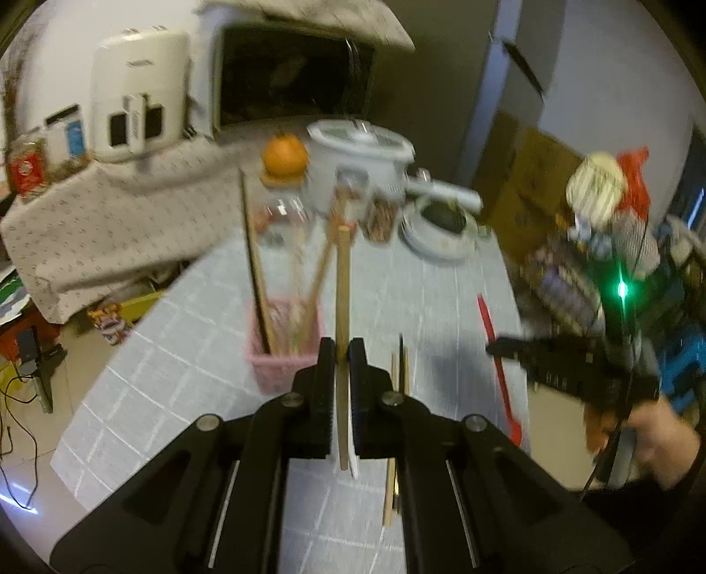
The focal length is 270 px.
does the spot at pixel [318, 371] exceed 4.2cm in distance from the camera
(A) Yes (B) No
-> A
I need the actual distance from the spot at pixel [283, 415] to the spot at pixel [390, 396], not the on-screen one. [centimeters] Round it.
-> 3cm.
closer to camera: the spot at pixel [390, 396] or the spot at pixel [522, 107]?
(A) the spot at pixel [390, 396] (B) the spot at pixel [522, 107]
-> A
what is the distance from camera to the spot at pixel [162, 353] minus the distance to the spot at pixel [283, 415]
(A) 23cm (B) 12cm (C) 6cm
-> A
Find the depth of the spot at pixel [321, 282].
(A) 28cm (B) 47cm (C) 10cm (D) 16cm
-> A
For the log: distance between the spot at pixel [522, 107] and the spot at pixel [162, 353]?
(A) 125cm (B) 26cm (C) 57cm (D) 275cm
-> A
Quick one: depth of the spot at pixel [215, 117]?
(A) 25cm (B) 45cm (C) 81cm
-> B
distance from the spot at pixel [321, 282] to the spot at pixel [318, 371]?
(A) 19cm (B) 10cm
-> A
